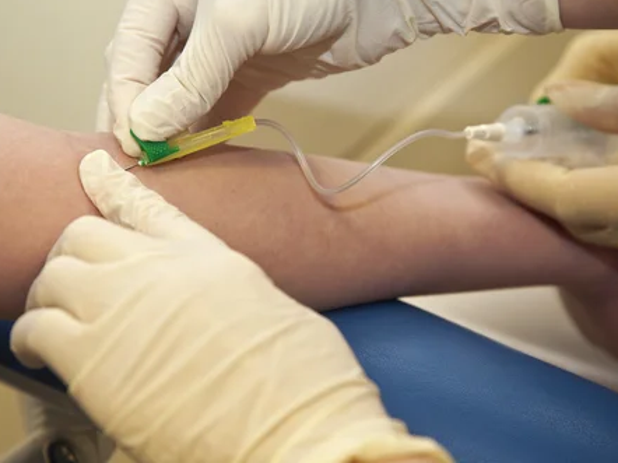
[request] What's the difference between how far the spot at pixel <511, 73> is and how far the clear iv tube near <365, 169> is from the camera?
[reply] Something like 30.0 cm.
[request] I want to know how far the spot at pixel <385, 24> is from the camera.
[reply] I'd estimate 64.0 cm.
[request] Tell me the distance between the camera and the spot at pixel <129, 73>.
[reply] It's roughly 61.3 cm from the lens.
[request] What's the camera's distance to the spot at pixel <537, 193>?
[reply] Around 70.2 cm.
